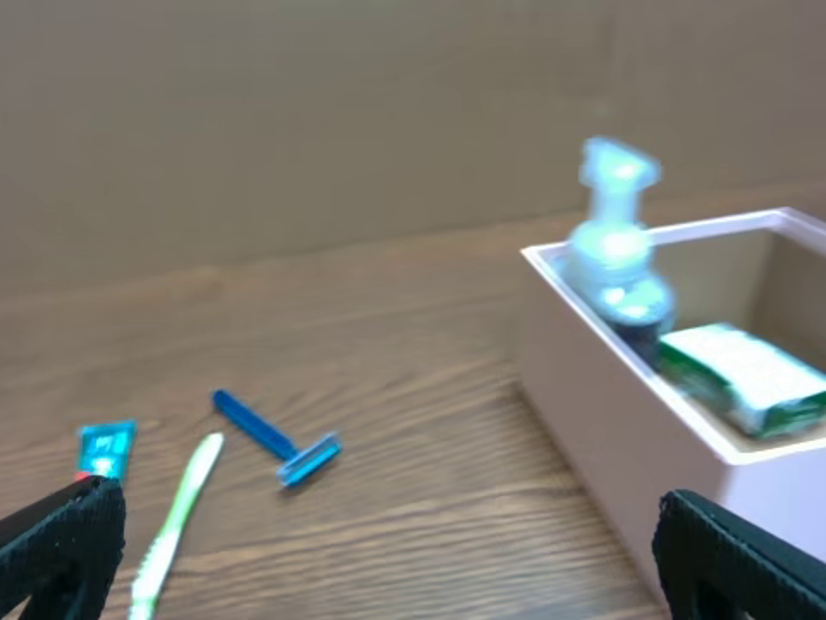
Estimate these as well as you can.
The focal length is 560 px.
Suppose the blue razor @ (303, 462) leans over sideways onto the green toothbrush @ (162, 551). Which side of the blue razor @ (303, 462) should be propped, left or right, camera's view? Left
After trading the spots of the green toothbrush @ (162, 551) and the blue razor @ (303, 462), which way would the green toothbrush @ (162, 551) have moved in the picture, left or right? Right
